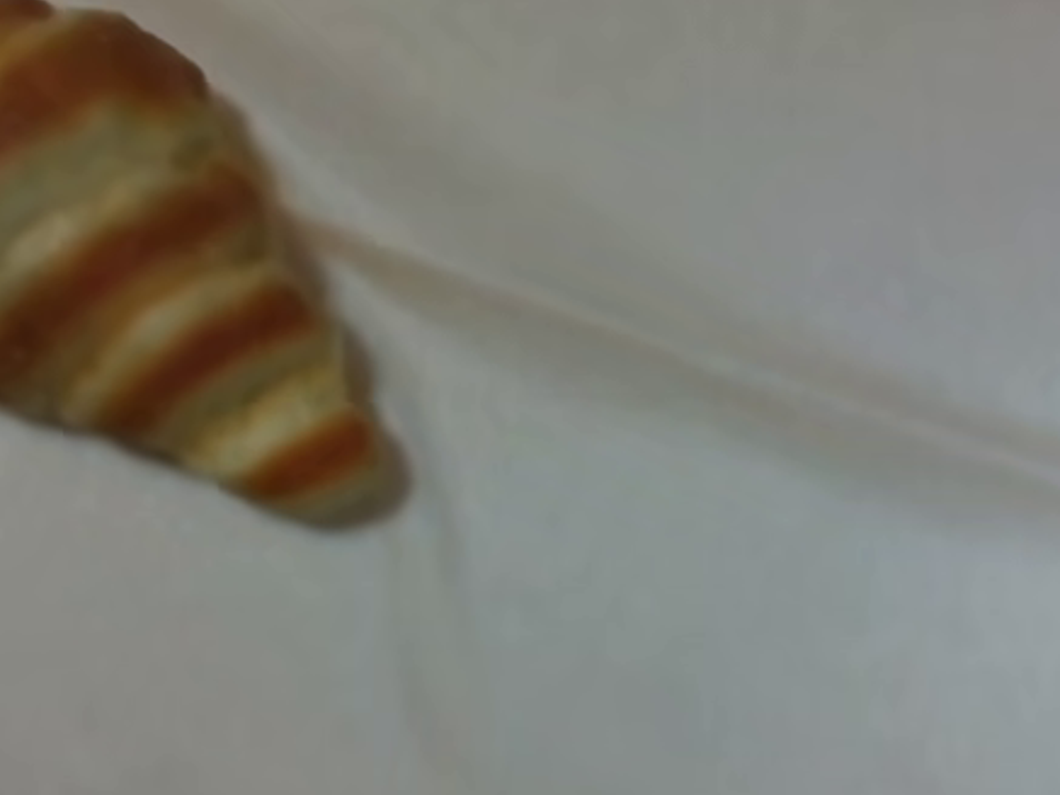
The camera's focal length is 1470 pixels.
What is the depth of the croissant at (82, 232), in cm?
29.2
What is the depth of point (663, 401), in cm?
33.7
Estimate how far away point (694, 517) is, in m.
0.34
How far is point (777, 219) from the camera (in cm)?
34.4
